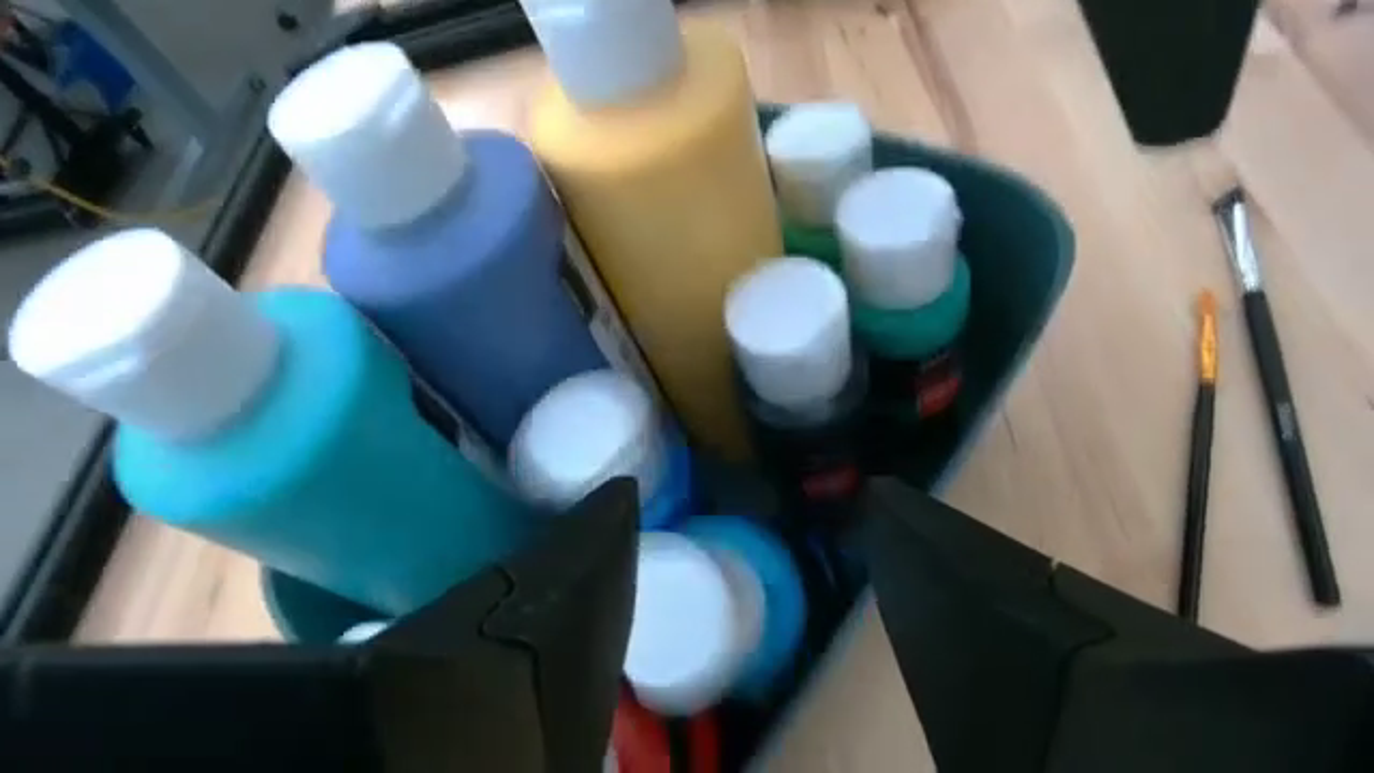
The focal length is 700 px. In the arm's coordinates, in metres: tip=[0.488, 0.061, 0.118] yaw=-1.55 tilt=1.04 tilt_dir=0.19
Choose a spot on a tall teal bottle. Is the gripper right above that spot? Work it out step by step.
Tall teal bottle: pixel (260, 439)
Where the gripper would land: (839, 705)
Gap right in the image ≈ -0.079 m
Gap up in the image ≈ 0.013 m
Image right, in the arm's axes = (cos(yaw), sin(yaw)) = (cos(-1.55), sin(-1.55)) = (0.021, -1.000)
Image up, in the arm's axes = (-sin(yaw), cos(yaw)) = (1.000, 0.021)
Move = gap right × image right + gap up × image up = -0.079 × (0.021, -1.000) + 0.013 × (1.000, 0.021) = (0.011, 0.079) m
New position = tip + move = (0.488, 0.061) + (0.011, 0.079) = (0.499, 0.140) m
Distance to move = √(0.011² + 0.079²) = 0.080 m
Lined up (within 0.02 m)? 0.080 ≥ 0.02, so no
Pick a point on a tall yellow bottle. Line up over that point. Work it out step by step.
Tall yellow bottle: pixel (653, 194)
Where the gripper would land: (839, 705)
Gap right in the image ≈ -0.014 m
Gap up in the image ≈ 0.065 m
Image right, in the arm's axes = (cos(yaw), sin(yaw)) = (cos(-1.55), sin(-1.55)) = (0.021, -1.000)
Image up, in the arm's axes = (-sin(yaw), cos(yaw)) = (1.000, 0.021)
Move = gap right × image right + gap up × image up = -0.014 × (0.021, -1.000) + 0.065 × (1.000, 0.021) = (0.065, 0.015) m
New position = tip + move = (0.488, 0.061) + (0.065, 0.015) = (0.553, 0.076) m
Distance to move = √(0.065² + 0.015²) = 0.067 m
Lined up already (within 0.02 m)? 0.067 ≥ 0.02, so no
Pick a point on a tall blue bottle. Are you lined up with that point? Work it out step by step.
Tall blue bottle: pixel (464, 256)
Where the gripper would land: (839, 705)
Gap right in the image ≈ -0.045 m
Gap up in the image ≈ 0.045 m
Image right, in the arm's axes = (cos(yaw), sin(yaw)) = (cos(-1.55), sin(-1.55)) = (0.021, -1.000)
Image up, in the arm's axes = (-sin(yaw), cos(yaw)) = (1.000, 0.021)
Move = gap right × image right + gap up × image up = -0.045 × (0.021, -1.000) + 0.045 × (1.000, 0.021) = (0.044, 0.046) m
New position = tip + move = (0.488, 0.061) + (0.044, 0.046) = (0.532, 0.107) m
Distance to move = √(0.044² + 0.046²) = 0.064 m
Lined up (within 0.02 m)? 0.064 ≥ 0.02, so no
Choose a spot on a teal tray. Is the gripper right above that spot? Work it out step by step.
Teal tray: pixel (1010, 243)
Where the gripper would land: (839, 705)
Gap right in the image ≈ 0.066 m
Gap up in the image ≈ 0.094 m
Image right, in the arm's axes = (cos(yaw), sin(yaw)) = (cos(-1.55), sin(-1.55)) = (0.021, -1.000)
Image up, in the arm's axes = (-sin(yaw), cos(yaw)) = (1.000, 0.021)
Move = gap right × image right + gap up × image up = 0.066 × (0.021, -1.000) + 0.094 × (1.000, 0.021) = (0.095, -0.064) m
New position = tip + move = (0.488, 0.061) + (0.095, -0.064) = (0.583, -0.003) m
Distance to move = √(0.095² + (-0.064)²) = 0.115 m
Lined up (within 0.02 m)? 0.115 ≥ 0.02, so no
